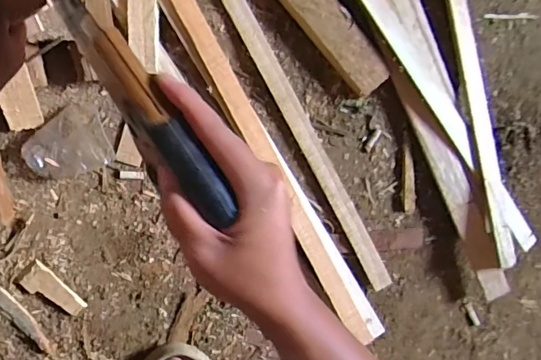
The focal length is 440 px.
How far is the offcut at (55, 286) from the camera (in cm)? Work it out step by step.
Edges: (24, 269), (79, 314)
Physical size ≈ 8.9 cm
Size in the image = sqrt((79 - 24)^2 + (314 - 269)^2) = 71 px
Distance = focal length * physical size / size in the image = 440 * 8.9 / 71 = 55.2 cm
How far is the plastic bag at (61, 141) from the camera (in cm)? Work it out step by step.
Edges: (24, 162), (104, 128)
Physical size ≈ 10.5 cm
Size in the image = sqrt((104 - 24)^2 + (162 - 128)^2) = 87 px
Distance = focal length * physical size / size in the image = 440 * 10.5 / 87 = 53.1 cm
